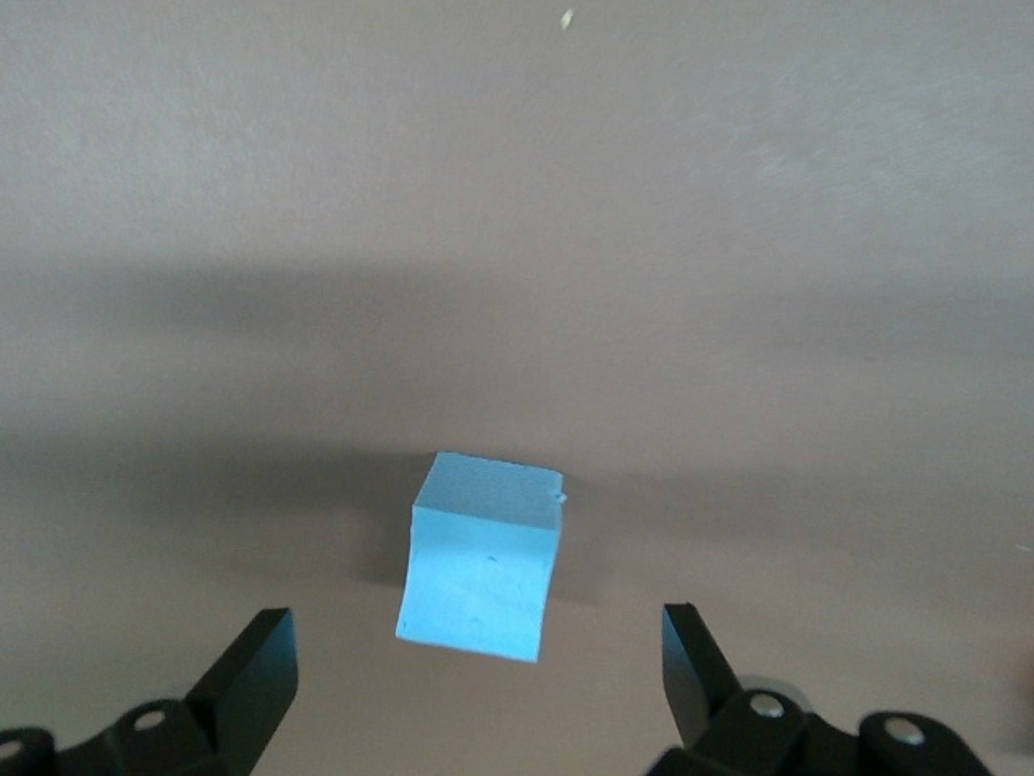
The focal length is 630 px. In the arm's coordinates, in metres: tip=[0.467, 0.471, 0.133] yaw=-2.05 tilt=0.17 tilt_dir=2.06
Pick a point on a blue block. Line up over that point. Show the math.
Blue block: pixel (480, 558)
Where the gripper would land: (522, 449)
Offset right in the picture: about -0.010 m
Offset up in the picture: about -0.020 m
Picture right, in the arm's axes = (cos(yaw), sin(yaw)) = (cos(-2.05), sin(-2.05)) = (-0.461, -0.887)
Picture up, in the arm's axes = (-sin(yaw), cos(yaw)) = (0.887, -0.461)
Move = offset right * picture right + offset up * picture up = -0.010 * (-0.461, -0.887) + (-0.020) * (0.887, -0.461) = (-0.013, 0.018) m
Target = tip + move = (0.467, 0.471) + (-0.013, 0.018) = (0.454, 0.489) m
Distance to move = sqrt((-0.013)^2 + 0.018^2) = 0.022 m
Lined up before the move (within 0.02 m)? 0.022 >= 0.02, so no
